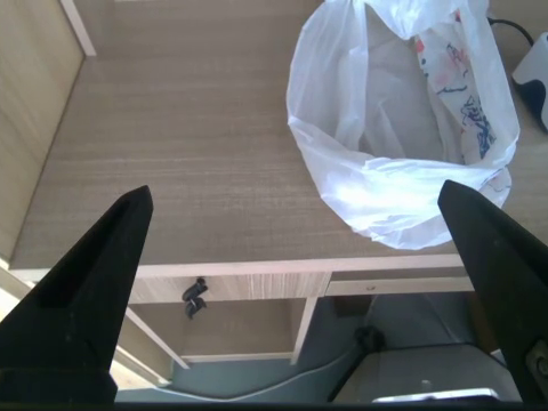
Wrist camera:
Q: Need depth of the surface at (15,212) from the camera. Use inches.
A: approximately 13.9in
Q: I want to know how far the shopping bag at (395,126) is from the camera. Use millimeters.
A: approximately 439mm
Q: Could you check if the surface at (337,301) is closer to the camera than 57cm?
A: no
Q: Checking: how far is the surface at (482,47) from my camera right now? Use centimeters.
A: approximately 39.2cm
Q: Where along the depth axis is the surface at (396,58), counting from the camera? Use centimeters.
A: approximately 49.0cm
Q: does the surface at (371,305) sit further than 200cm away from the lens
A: no
